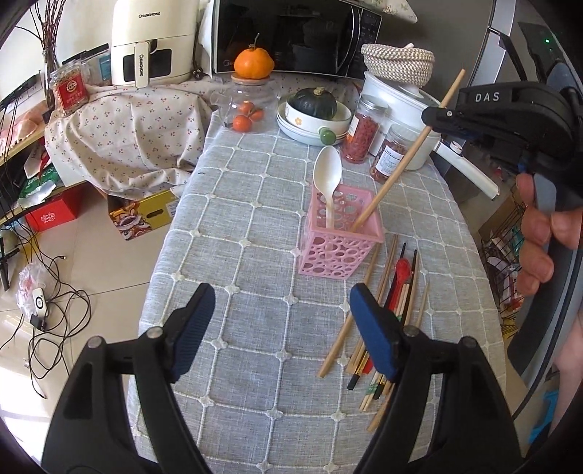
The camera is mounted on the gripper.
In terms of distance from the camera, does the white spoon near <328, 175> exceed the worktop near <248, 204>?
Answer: Nope.
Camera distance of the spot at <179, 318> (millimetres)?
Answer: 77 millimetres.
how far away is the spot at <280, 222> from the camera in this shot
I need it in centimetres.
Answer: 33.3 centimetres.
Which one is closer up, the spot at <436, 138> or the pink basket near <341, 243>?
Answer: The pink basket near <341, 243>.
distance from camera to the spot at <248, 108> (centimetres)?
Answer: 46.4 centimetres.
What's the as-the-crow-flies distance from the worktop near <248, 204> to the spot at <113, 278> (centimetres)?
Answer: 52.7 centimetres.
